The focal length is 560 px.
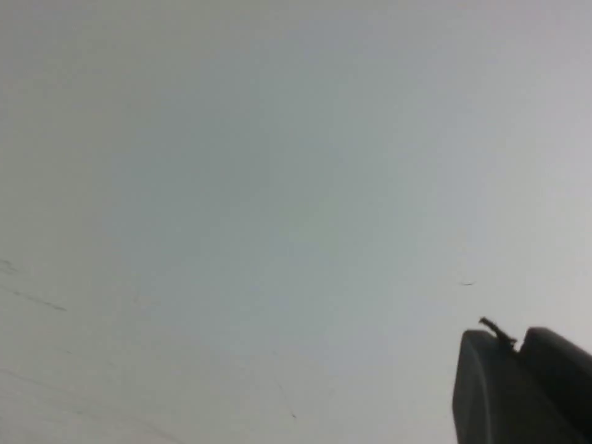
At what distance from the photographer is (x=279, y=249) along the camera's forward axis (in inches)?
26.87

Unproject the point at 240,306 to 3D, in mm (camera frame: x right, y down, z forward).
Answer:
(-69, 105, 689)

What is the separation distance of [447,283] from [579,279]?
0.17 meters

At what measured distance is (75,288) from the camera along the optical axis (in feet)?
2.20

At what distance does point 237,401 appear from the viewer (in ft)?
2.31

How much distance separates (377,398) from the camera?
0.72m

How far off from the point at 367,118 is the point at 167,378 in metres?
0.40

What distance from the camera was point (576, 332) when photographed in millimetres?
715

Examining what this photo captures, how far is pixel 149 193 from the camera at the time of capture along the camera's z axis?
661 mm

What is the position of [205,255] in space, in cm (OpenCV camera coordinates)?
(-11.1, 4.1, 67.7)

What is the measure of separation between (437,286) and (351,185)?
6.63 inches

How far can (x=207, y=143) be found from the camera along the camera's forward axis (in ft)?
2.15

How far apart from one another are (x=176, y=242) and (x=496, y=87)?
1.383ft

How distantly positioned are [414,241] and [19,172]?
47.4 centimetres

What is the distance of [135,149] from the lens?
25.64 inches

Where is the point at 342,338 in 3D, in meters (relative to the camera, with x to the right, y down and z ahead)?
(0.059, 0.148, 0.703)

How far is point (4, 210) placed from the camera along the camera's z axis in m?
0.65

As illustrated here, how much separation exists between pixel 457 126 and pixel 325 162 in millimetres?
161
